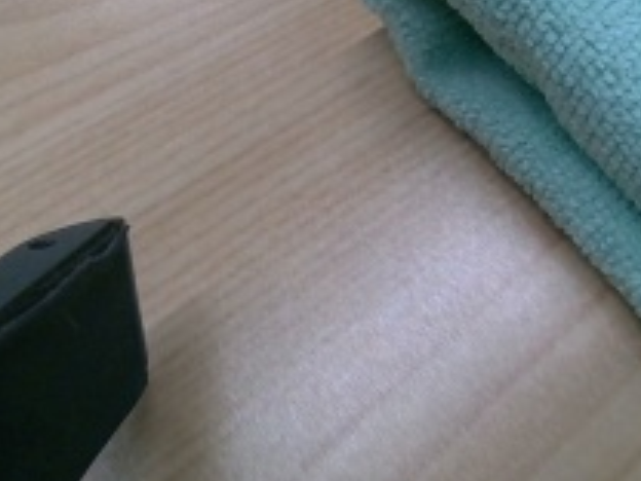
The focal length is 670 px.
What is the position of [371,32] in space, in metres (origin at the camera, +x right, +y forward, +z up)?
(0.010, 0.127, 0.039)

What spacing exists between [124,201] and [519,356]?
0.07m

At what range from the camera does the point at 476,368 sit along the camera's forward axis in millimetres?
96

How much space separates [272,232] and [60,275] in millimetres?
41

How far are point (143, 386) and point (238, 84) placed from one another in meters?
0.06

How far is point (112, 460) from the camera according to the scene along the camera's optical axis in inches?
3.88

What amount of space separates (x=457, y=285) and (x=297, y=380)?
1.11 inches

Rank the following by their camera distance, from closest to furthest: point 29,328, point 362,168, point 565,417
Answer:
point 29,328 → point 565,417 → point 362,168

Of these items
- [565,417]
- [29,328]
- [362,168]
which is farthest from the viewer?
[362,168]

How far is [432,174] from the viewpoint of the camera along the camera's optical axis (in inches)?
4.39

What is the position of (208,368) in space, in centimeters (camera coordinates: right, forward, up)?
(-1.6, 10.2, -1.9)

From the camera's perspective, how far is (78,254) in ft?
0.26

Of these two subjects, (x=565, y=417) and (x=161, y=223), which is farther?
(x=161, y=223)

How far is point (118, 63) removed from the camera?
0.431 feet

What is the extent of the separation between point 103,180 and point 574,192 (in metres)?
0.08

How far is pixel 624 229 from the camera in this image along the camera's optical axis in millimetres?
87

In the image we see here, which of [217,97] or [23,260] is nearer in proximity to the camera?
[23,260]

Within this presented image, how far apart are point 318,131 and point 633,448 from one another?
0.07 m

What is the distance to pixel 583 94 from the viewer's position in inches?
3.28

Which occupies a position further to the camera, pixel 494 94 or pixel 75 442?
pixel 494 94

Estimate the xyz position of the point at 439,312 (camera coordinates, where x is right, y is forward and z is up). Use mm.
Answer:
(18, 101, -11)

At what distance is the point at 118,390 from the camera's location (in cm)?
8.3

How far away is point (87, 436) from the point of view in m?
0.08
